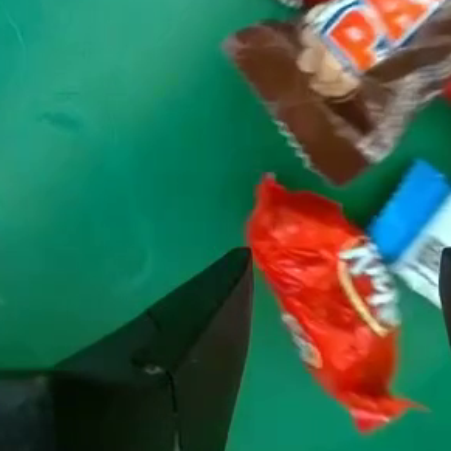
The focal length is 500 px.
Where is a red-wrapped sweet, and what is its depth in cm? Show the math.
Pixel: (323, 285)
Opposite edges: (281, 184), (394, 417)
Apparent size = sqrt((394 - 281)^2 + (417 - 184)^2) = 259 px
True size: about 7.7 cm
Distance = focal length * true size / apparent size = 500 * 7.7 / 259 = 14.9 cm
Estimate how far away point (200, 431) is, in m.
0.07
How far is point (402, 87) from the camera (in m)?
0.11
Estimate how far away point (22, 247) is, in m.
0.14
